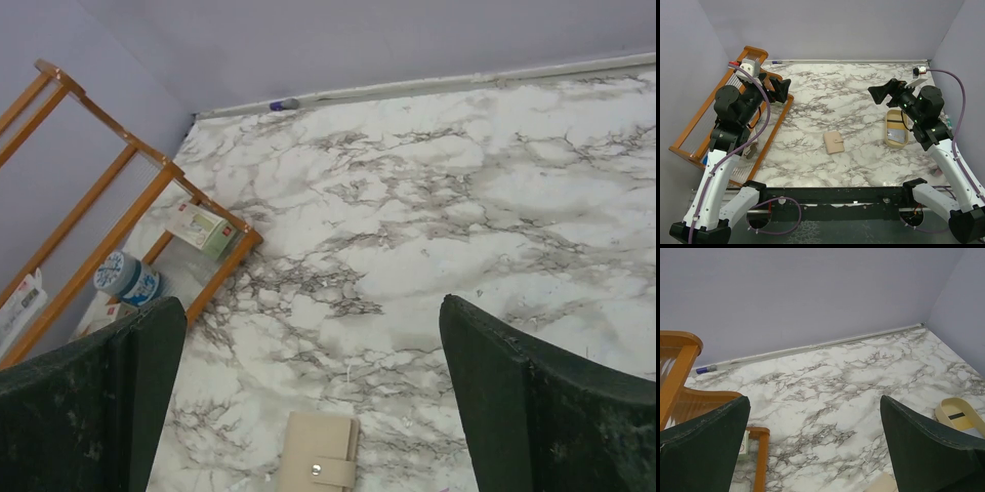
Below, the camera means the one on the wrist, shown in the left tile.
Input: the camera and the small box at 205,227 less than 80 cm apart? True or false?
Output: True
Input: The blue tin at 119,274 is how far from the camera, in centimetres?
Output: The blue tin at 119,274 sits about 61.9 cm away.
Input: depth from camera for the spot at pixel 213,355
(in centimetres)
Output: That's 57.5 cm.
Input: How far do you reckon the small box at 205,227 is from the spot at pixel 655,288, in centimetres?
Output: Roughly 52.6 cm.
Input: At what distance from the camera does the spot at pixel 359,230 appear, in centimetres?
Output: The depth is 56.4 cm.
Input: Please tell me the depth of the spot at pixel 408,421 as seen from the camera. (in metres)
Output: The depth is 0.420 m.
